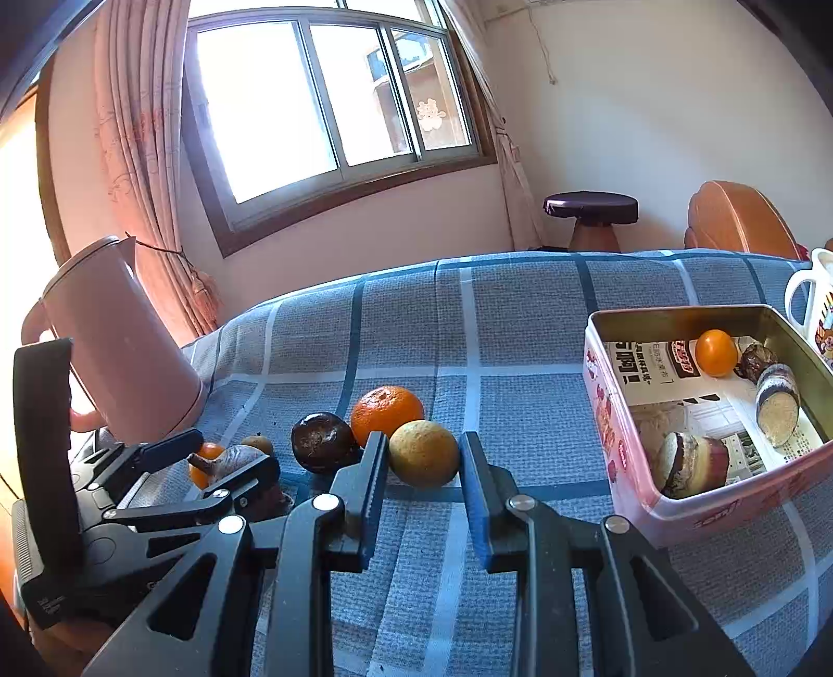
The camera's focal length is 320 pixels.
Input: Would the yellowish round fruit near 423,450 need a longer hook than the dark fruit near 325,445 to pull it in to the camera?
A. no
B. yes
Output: A. no
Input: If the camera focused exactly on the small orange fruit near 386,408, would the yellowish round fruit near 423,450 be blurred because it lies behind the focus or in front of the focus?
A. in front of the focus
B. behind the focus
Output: A. in front of the focus
